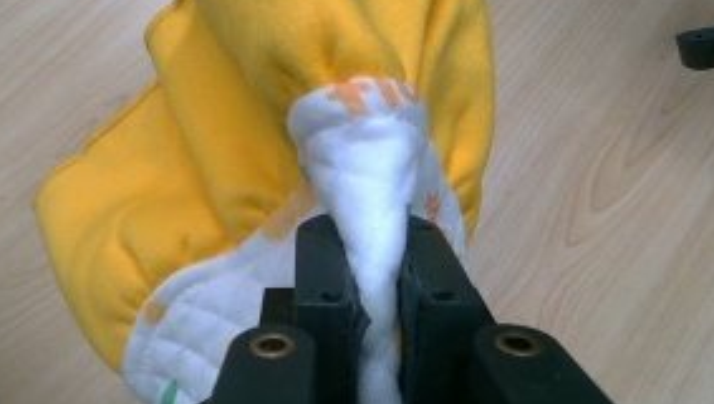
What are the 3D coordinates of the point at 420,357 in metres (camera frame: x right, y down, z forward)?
(0.009, 0.023, 0.080)

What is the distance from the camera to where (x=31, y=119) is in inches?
13.24

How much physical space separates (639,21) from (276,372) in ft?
1.347

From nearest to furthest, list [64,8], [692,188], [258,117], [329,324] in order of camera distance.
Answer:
[329,324], [258,117], [692,188], [64,8]

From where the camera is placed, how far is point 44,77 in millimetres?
352

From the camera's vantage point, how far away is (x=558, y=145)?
1.130 feet

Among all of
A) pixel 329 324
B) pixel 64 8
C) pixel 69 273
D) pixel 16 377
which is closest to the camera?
pixel 329 324

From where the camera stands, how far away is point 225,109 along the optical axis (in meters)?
0.151

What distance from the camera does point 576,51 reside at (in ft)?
1.246

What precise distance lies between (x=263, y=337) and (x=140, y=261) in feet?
0.323

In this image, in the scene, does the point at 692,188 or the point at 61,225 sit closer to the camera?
the point at 61,225

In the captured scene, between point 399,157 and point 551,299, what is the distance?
0.767 ft

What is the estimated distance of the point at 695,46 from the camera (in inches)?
12.41

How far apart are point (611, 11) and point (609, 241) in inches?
6.95

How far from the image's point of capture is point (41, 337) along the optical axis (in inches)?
10.73

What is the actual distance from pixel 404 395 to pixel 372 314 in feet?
0.044

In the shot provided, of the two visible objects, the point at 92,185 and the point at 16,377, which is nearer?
the point at 92,185

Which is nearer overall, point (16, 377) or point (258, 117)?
point (258, 117)

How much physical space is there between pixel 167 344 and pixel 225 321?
27 mm

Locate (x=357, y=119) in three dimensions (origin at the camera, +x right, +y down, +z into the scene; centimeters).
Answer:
(0.0, -1.3, 9.1)

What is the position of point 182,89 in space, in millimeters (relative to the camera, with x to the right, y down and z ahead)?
(-51, -33, 158)

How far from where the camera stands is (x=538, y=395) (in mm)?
62

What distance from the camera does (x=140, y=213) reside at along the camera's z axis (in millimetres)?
162
